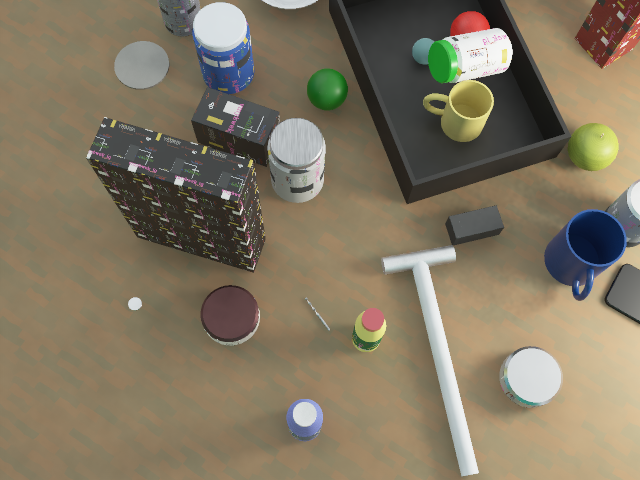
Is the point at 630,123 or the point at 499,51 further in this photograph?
the point at 630,123

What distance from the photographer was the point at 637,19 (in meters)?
1.16

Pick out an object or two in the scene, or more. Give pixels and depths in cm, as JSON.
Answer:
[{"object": "can", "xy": [531, 377], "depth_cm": 108.7}, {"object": "ball", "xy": [422, 50], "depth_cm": 125.0}]

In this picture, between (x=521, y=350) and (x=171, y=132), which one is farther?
(x=171, y=132)

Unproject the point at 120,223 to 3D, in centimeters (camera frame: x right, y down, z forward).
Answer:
(-31.1, -2.6, 118.9)

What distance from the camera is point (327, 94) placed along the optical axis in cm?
120.2

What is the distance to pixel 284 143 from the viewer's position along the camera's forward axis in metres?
1.09

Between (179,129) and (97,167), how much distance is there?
0.33 metres

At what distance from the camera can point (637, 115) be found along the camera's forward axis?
1.26 meters

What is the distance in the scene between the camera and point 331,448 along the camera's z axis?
108.5 cm

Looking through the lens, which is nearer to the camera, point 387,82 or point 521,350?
point 521,350

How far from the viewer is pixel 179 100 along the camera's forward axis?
4.133 ft

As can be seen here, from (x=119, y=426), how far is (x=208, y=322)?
19.3 cm

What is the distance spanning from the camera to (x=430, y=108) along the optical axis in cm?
122.8

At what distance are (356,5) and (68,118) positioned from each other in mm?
523

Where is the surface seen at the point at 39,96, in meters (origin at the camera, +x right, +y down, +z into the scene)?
(-0.462, -0.237, 1.258)

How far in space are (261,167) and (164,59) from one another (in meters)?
0.26

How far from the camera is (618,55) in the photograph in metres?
1.28
